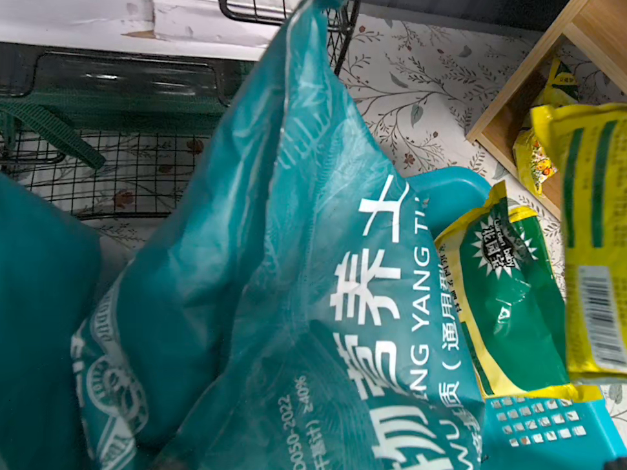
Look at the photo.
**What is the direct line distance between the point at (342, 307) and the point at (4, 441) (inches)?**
approximately 4.1 in

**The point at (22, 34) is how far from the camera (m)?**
approximately 0.258 m

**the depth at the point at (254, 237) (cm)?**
approximately 12.7 cm

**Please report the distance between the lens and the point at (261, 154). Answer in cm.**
approximately 12.2 cm

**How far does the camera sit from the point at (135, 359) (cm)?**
approximately 13.5 cm

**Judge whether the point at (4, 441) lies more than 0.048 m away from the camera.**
yes

